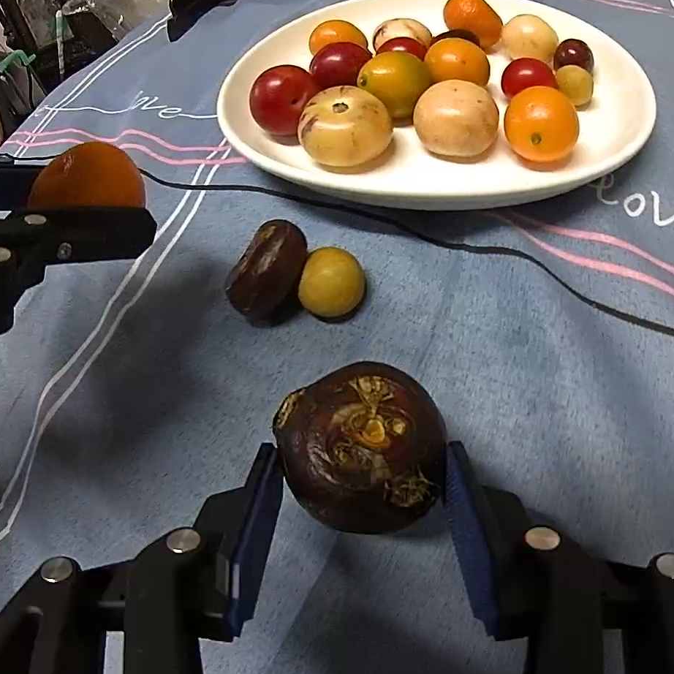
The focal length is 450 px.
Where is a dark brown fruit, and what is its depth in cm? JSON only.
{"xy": [360, 438], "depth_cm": 10.6}
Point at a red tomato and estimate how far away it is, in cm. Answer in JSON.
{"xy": [283, 89], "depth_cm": 20.3}
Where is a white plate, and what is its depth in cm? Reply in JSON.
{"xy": [405, 188], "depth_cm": 16.2}
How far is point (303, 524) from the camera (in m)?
0.141
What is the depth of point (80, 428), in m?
0.175
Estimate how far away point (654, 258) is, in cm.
16.3
